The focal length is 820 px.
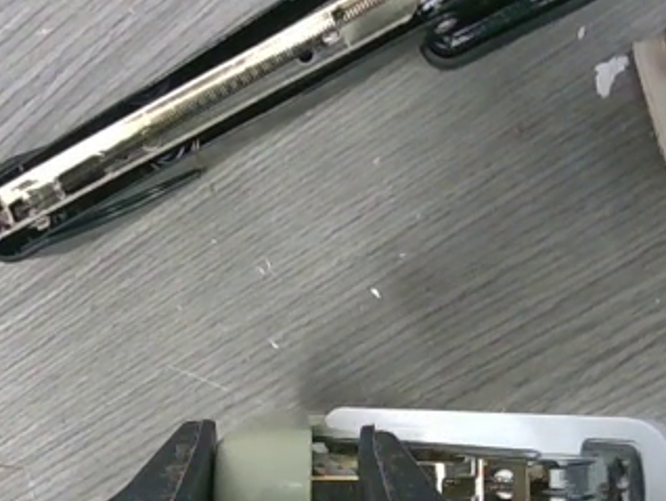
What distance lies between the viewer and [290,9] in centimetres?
21.3

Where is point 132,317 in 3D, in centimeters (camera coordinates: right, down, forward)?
(-6.3, 2.1, 25.5)

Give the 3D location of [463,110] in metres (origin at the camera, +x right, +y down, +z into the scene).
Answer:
(0.035, -0.037, 0.228)

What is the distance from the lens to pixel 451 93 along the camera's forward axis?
0.750 ft

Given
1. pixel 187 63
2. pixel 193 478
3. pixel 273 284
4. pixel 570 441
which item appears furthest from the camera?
pixel 273 284

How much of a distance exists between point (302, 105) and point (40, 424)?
0.445ft

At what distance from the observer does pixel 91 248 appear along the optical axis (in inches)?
10.08

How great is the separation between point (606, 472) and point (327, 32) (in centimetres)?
12.5

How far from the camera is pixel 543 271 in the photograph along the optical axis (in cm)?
22.6

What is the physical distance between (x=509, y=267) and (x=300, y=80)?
0.075m

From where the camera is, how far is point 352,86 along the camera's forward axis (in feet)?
0.767

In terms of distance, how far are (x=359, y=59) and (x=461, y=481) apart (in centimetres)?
10.6

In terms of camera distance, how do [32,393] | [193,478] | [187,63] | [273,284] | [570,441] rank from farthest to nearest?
1. [32,393]
2. [273,284]
3. [187,63]
4. [570,441]
5. [193,478]

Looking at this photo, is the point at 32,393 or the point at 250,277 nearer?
the point at 250,277

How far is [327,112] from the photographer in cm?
23.6

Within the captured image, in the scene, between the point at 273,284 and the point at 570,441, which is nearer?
the point at 570,441

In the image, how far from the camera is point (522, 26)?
217 millimetres

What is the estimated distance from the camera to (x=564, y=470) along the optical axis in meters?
0.155

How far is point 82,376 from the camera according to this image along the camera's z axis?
0.261m

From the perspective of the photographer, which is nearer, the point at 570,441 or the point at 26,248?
the point at 570,441

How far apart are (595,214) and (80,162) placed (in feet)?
0.458

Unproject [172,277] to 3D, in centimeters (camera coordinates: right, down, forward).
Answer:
(-4.9, 0.9, 25.1)

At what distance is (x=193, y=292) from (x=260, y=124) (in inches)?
2.12
